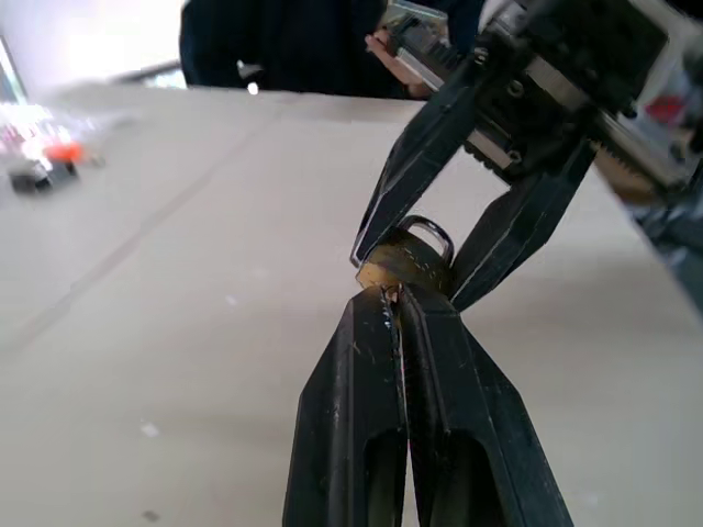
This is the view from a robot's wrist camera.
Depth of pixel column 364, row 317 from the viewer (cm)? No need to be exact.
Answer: The camera is 8 cm from pixel column 364, row 317.
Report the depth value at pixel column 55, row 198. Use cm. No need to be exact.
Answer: Depth: 34 cm.
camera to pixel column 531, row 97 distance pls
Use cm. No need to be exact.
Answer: Roughly 13 cm.
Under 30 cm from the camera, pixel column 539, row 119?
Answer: yes
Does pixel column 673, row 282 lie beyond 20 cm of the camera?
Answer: yes
